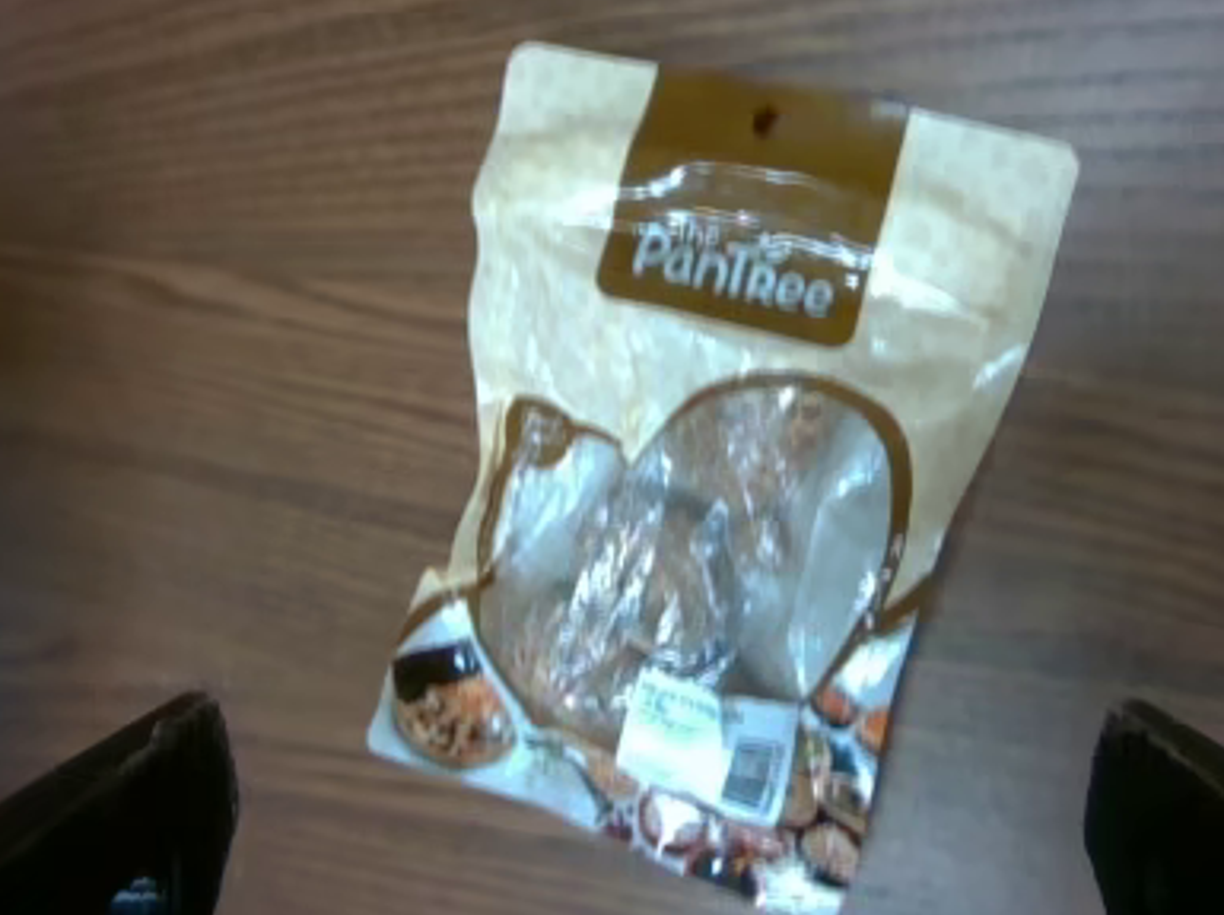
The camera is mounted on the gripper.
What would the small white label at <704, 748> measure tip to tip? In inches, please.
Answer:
Roughly 2 in.
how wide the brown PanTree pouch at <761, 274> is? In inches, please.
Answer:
I'd estimate 5 in.
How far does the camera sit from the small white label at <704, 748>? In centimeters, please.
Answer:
It's about 29 cm away.
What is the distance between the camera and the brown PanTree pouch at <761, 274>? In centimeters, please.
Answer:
27 cm.
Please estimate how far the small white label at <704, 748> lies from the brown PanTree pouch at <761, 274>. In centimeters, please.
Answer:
About 13 cm.
